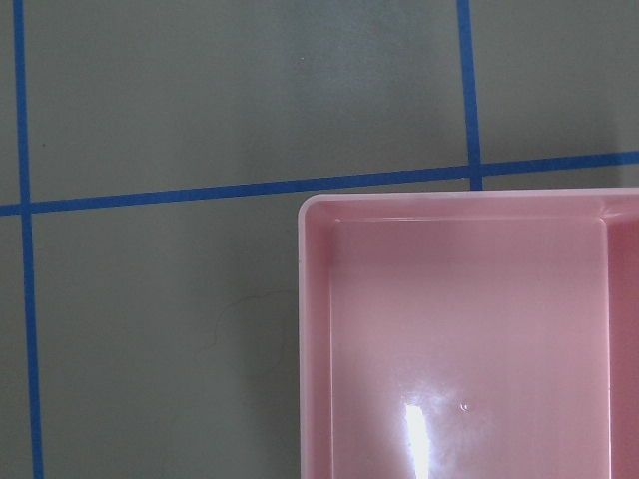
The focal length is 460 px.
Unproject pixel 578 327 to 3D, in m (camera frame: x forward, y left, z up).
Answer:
(0.373, -0.209, -0.073)

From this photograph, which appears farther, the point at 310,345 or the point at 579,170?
the point at 579,170

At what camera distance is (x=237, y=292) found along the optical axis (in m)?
0.406

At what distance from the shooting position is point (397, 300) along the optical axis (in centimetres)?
38.9

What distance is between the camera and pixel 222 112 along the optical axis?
41.0cm

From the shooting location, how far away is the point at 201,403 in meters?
0.409

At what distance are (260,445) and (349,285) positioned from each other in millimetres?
160

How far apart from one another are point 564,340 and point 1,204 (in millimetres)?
514

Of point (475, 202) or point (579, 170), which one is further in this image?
point (579, 170)

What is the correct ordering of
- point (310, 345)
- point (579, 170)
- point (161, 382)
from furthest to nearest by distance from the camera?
point (161, 382) > point (579, 170) > point (310, 345)

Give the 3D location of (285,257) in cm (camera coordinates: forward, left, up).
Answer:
(40.2, 3.1, -1.7)

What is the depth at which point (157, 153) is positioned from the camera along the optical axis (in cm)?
41.6

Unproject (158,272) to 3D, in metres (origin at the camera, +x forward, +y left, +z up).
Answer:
(0.414, 0.146, -0.031)

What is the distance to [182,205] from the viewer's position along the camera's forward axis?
0.413m

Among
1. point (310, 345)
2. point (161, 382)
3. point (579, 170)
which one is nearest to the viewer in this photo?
point (310, 345)

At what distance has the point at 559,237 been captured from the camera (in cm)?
37.5

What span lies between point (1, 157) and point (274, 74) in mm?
270

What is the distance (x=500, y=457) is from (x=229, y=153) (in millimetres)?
344

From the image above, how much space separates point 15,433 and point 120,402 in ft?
0.357

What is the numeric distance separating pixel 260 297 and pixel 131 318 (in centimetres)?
12.0

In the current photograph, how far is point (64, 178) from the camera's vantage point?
425 millimetres

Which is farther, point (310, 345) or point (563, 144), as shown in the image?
point (563, 144)

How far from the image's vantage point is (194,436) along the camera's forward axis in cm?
40.9
